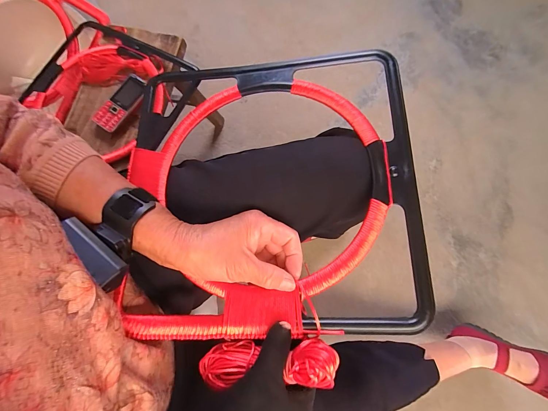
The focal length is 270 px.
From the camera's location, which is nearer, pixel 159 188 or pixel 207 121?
pixel 159 188

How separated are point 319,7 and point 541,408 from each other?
57.03 inches

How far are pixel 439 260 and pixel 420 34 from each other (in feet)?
2.71

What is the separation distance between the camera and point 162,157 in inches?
13.29

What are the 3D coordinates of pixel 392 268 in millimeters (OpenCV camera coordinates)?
(356, 189, 820)

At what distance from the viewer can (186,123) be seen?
0.35m

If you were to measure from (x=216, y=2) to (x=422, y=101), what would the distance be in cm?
97.3

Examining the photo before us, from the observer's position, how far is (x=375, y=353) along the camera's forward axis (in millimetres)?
538

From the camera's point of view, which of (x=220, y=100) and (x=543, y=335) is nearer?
(x=220, y=100)

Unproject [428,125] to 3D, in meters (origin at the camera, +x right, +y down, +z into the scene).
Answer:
(0.500, -0.259, 0.883)

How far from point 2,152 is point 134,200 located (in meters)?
0.12

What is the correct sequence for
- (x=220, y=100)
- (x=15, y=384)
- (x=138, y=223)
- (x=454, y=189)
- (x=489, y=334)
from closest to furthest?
(x=15, y=384) < (x=138, y=223) < (x=220, y=100) < (x=489, y=334) < (x=454, y=189)

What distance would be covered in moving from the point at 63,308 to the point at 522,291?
1.03m

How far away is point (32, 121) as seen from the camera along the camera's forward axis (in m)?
0.26

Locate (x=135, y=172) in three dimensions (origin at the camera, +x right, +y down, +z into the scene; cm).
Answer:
(-16.9, -4.1, 33.2)

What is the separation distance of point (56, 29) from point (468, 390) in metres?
1.38

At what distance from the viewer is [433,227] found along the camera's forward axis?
81.6cm

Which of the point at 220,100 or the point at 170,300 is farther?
the point at 220,100

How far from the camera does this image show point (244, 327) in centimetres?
27.2

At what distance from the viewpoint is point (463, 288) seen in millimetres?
766

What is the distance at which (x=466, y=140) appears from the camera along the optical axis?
0.87 m

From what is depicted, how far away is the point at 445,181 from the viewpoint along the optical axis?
2.779 ft

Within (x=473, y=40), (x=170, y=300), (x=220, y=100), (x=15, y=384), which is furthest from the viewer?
(x=473, y=40)
